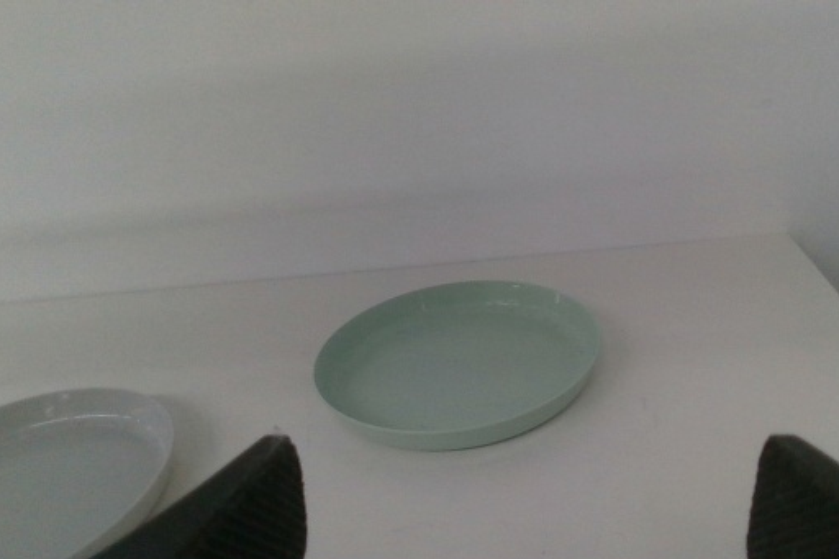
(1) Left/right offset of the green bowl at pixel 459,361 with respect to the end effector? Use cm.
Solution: 2.5 cm to the left
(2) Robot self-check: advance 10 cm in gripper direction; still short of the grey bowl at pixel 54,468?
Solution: Yes
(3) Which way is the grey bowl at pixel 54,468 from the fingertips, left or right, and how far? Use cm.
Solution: 25.9 cm to the left
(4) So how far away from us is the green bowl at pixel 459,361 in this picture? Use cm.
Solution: 48.9 cm
